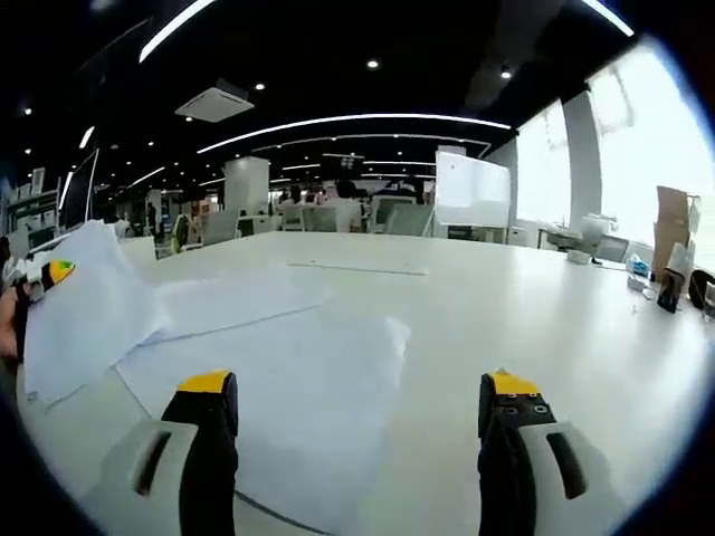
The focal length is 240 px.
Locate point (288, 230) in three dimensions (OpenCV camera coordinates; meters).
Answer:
(-1.083, -0.640, 3.540)

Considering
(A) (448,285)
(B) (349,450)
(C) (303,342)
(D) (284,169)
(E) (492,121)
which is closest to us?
(B) (349,450)

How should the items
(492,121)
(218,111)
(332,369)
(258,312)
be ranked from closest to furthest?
1. (332,369)
2. (258,312)
3. (218,111)
4. (492,121)

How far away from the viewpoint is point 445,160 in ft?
5.373

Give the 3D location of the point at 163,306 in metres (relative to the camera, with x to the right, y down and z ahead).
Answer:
(-0.283, 0.051, 0.253)

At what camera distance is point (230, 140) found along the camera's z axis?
398.1 cm

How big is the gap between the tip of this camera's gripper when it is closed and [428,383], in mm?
58

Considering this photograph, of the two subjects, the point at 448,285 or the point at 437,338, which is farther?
the point at 448,285

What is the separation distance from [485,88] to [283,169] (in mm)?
4849

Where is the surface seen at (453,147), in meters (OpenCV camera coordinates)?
(2.344, -3.053, 4.903)

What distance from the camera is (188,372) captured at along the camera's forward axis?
145 mm

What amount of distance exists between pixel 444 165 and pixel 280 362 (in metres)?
1.889

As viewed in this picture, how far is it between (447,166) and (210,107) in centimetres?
324.9

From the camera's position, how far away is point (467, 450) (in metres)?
0.094

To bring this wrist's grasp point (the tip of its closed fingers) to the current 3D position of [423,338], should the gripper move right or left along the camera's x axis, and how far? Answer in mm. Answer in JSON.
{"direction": "right", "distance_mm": 53}

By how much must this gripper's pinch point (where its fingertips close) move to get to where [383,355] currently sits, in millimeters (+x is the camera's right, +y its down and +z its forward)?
(11, 18, 66)

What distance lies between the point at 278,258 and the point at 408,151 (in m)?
5.710

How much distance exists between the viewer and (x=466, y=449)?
3.75 inches

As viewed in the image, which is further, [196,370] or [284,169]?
[284,169]

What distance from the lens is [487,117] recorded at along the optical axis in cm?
314.4

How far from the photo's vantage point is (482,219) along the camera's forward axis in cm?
188.4

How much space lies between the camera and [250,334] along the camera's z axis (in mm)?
218

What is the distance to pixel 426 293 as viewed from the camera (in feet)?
1.117

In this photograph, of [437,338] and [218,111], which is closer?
[437,338]

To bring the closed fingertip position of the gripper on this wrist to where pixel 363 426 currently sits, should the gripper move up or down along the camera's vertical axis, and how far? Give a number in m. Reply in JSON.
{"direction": "down", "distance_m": 0.038}

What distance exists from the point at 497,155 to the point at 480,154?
811mm

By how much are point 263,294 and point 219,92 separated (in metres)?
3.231
